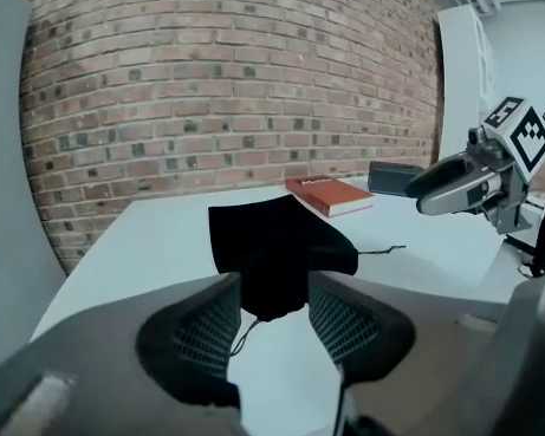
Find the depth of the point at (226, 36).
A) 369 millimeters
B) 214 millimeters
A)
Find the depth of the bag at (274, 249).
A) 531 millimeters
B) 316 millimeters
B)
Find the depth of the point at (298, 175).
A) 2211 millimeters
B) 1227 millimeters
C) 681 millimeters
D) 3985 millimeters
C)
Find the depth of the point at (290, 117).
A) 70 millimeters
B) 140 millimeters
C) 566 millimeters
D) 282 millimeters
C)
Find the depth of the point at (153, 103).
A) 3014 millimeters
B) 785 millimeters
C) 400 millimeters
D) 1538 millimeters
C)
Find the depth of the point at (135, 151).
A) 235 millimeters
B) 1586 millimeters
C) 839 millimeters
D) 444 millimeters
D)
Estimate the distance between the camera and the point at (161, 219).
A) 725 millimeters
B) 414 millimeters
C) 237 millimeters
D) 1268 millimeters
B)
